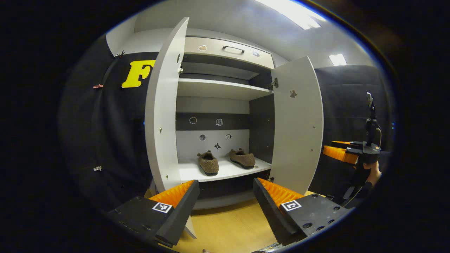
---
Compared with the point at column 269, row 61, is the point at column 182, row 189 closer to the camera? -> Yep
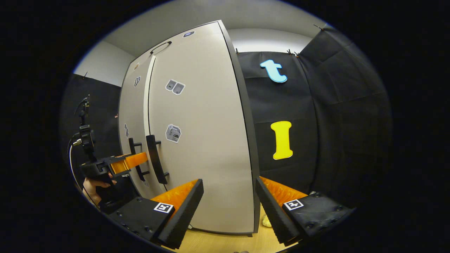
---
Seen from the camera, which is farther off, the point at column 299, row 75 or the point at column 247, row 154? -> point at column 299, row 75
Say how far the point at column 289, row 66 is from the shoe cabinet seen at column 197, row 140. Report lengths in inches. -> 41.0
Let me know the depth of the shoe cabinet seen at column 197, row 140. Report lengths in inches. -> 9.1
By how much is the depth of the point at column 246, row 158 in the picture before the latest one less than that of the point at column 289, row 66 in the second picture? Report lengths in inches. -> 8.4
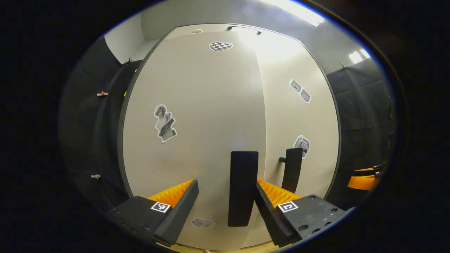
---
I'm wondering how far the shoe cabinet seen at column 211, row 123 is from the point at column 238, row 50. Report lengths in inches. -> 7.3
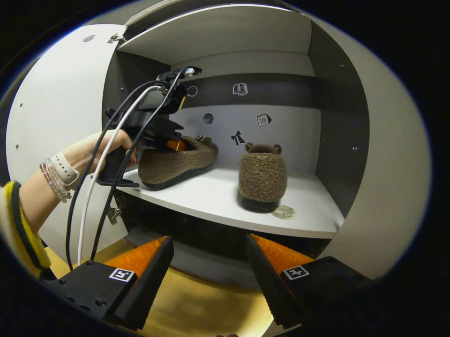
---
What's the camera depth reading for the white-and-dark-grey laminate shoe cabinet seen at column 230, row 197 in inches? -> 9.8
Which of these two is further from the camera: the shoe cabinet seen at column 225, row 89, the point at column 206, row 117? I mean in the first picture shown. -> point at column 206, row 117
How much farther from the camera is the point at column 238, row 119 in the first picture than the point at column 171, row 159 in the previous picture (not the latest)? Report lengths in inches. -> 24.2
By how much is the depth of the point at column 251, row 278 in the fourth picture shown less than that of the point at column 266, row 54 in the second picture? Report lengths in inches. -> 22.0
